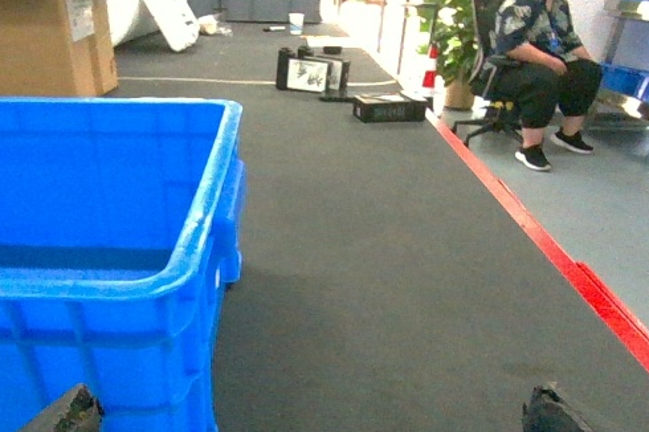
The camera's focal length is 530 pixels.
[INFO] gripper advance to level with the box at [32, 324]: 115 millimetres
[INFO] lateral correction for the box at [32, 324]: left
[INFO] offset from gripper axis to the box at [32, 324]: left by 114 millimetres, then down by 64 millimetres
